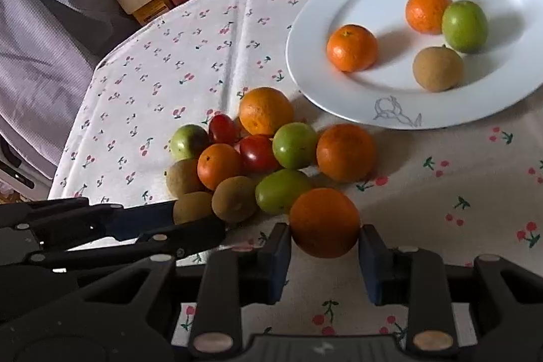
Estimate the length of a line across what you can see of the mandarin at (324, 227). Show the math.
True size ≈ 2.8 cm
Endpoints: (320, 187), (328, 258)
Apparent size = sqrt((328 - 320)^2 + (258 - 187)^2) = 71 px
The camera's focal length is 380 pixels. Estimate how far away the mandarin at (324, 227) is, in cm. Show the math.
Distance = focal length * true size / apparent size = 380 * 2.8 / 71 = 15.0 cm
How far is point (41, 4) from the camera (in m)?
0.449
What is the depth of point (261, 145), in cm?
22.7
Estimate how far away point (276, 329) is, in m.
0.169
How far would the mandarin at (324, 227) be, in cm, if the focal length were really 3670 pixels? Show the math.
Distance = focal length * true size / apparent size = 3670 * 2.8 / 71 = 144.7 cm
